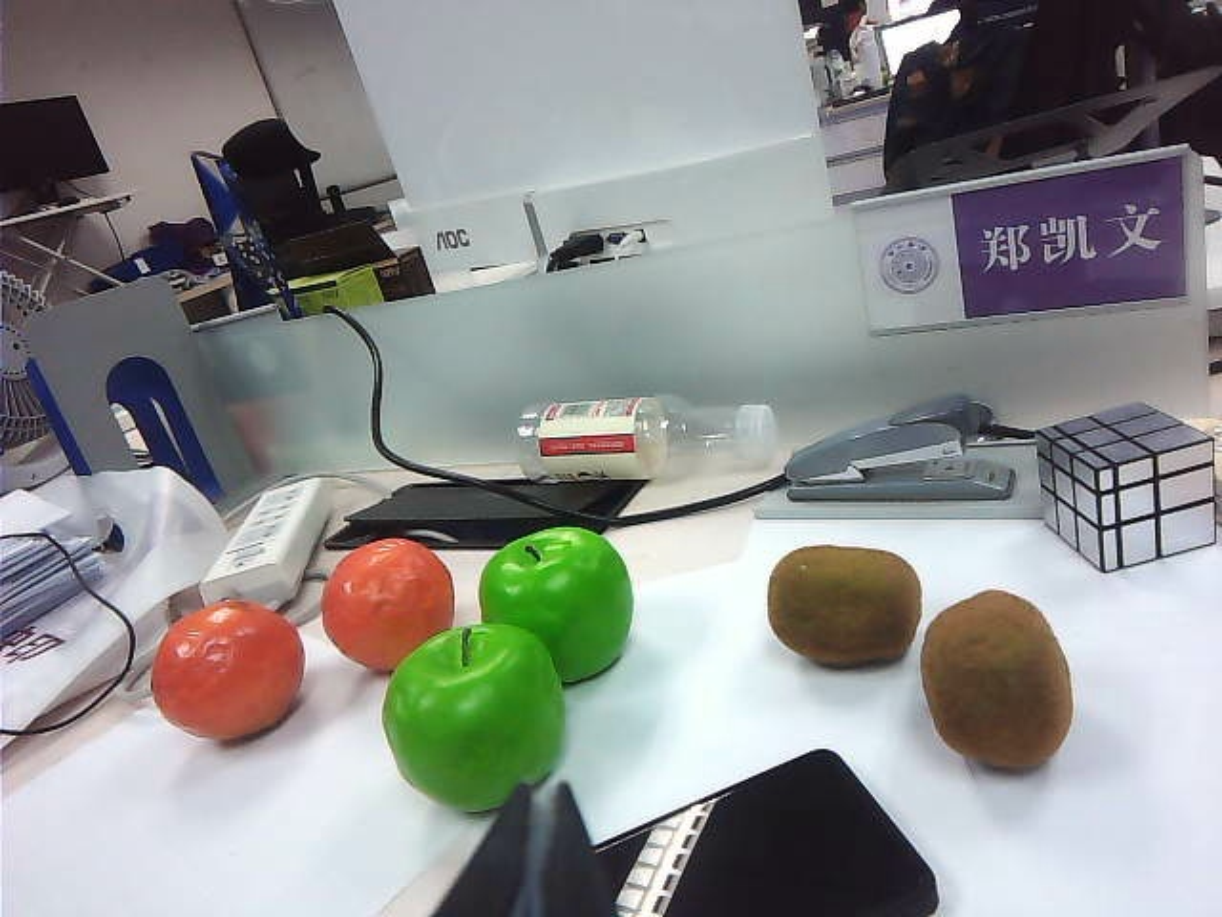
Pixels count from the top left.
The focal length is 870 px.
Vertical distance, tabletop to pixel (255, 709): 2.3 cm.
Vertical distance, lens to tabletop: 27.5 cm.
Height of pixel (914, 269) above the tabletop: 11.8 cm.
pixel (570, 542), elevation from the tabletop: 6.8 cm.
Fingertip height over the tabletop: 20.8 cm.
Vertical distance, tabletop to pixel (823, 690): 0.0 cm.
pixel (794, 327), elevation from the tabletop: 8.8 cm.
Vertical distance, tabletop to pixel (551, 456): 3.0 cm.
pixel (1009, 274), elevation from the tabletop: 10.6 cm.
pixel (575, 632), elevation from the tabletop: 3.8 cm.
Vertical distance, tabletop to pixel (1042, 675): 4.6 cm.
